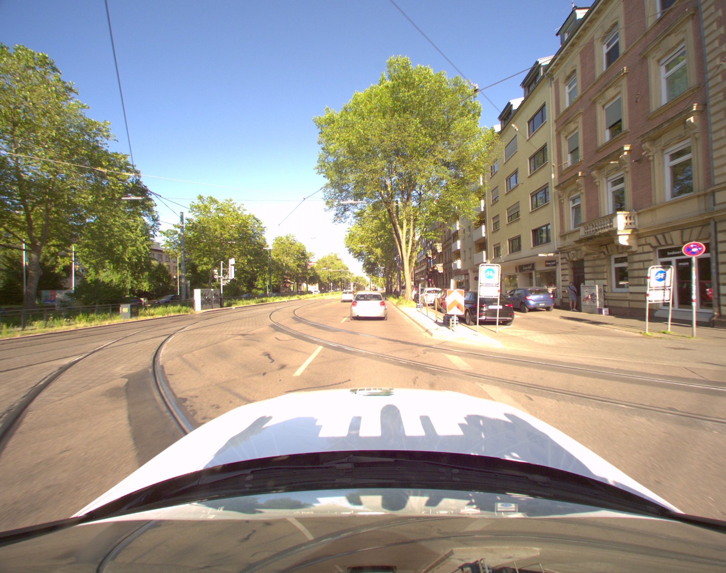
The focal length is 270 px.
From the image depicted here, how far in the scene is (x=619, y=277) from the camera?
1377cm

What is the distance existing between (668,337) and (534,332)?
12.2ft

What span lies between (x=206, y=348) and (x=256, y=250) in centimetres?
5157

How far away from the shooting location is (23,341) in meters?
8.79

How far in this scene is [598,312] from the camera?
46.0 ft

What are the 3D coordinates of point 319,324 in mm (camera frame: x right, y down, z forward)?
(-2024, 1637, 11389)

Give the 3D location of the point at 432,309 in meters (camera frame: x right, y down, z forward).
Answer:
(4.36, 1.64, 18.44)

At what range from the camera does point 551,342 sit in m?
7.33

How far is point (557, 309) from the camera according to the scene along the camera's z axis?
16.9 metres

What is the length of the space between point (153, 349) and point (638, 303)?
18441 millimetres

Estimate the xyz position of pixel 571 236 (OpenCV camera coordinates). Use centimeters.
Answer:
(1225, -290, 1637)

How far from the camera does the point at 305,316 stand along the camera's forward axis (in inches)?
574

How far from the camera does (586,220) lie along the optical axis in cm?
1520

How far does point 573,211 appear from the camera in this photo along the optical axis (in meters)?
16.6

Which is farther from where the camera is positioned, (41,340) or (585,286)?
(585,286)

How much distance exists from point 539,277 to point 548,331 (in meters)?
12.6

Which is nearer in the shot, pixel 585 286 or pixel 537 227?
pixel 585 286

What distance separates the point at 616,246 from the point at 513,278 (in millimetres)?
12666

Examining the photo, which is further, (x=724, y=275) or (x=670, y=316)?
(x=670, y=316)

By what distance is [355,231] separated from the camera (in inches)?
1976

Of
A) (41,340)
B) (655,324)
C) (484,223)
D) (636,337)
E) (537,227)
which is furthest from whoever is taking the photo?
(484,223)

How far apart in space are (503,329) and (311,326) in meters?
7.14

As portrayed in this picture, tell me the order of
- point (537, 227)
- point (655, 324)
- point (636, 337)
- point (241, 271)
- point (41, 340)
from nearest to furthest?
point (636, 337)
point (41, 340)
point (655, 324)
point (537, 227)
point (241, 271)
